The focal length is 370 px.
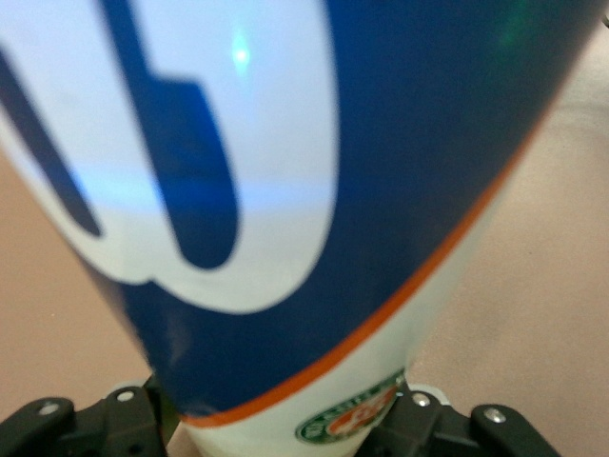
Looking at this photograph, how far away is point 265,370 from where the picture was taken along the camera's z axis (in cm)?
6.7

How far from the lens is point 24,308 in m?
0.205

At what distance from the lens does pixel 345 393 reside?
0.076 metres

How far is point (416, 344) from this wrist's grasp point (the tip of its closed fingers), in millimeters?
71

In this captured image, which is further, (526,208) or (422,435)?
(526,208)

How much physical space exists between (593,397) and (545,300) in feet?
0.190

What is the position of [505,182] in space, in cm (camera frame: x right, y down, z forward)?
(15.7, -4.0, 29.0)

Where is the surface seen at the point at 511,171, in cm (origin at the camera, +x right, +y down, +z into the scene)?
(15.7, -4.7, 28.1)

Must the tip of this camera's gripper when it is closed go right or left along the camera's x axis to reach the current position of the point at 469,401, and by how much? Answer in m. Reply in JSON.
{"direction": "right", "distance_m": 0.092}

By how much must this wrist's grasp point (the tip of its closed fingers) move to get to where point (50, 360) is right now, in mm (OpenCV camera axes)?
(-120, 3, 22)

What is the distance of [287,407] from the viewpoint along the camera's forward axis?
0.074 metres

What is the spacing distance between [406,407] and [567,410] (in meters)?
0.131

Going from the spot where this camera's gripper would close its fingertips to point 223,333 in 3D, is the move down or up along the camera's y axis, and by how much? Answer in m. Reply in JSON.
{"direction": "up", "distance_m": 0.045}

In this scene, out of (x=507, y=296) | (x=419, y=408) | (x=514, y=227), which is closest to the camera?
(x=419, y=408)

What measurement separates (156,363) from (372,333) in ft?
0.157

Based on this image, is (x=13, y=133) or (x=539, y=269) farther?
(x=539, y=269)

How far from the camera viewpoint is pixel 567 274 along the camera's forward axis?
24.2 centimetres

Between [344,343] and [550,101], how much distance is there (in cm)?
25.5

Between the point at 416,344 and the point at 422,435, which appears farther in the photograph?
the point at 416,344

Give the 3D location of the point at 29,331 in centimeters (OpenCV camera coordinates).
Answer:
(-14.9, 5.3, 19.6)

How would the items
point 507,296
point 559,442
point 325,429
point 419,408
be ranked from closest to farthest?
point 325,429 < point 419,408 < point 559,442 < point 507,296

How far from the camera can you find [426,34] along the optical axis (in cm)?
4.2

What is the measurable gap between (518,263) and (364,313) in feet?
0.745

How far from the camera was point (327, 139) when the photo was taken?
46mm

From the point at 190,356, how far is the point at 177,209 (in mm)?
32

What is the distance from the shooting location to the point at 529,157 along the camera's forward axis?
1.094 feet

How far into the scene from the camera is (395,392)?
0.102 metres
